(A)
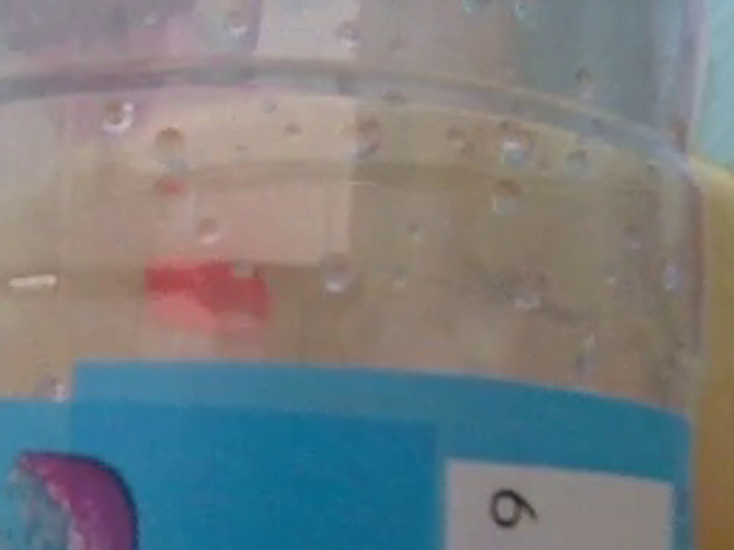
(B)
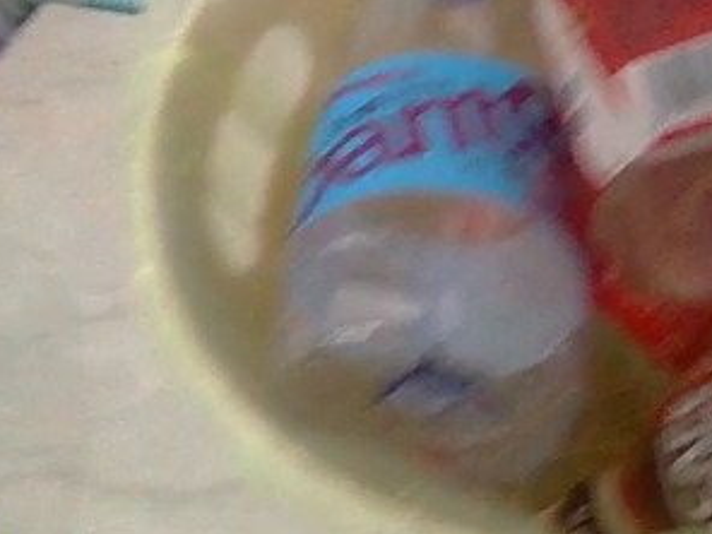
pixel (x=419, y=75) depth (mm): 221
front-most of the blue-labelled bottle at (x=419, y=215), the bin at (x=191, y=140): blue-labelled bottle
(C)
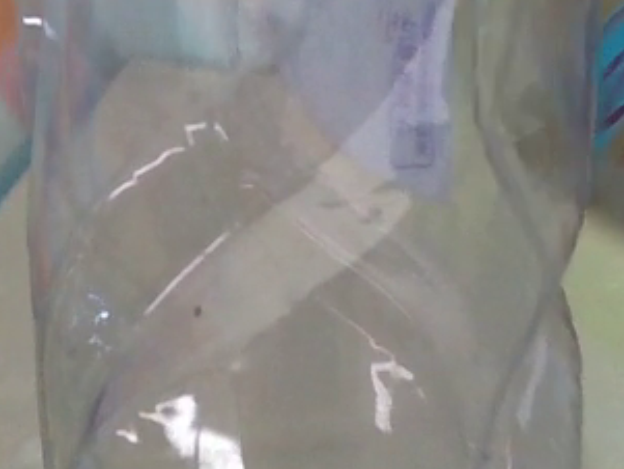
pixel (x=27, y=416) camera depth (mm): 618
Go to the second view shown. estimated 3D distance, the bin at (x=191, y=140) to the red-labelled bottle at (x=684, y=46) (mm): 142
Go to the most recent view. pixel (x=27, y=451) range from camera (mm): 595
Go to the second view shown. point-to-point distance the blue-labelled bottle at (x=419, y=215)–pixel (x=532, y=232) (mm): 25
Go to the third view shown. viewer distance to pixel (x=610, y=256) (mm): 184
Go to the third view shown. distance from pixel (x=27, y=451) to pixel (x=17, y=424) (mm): 29
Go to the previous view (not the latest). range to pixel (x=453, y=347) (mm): 194
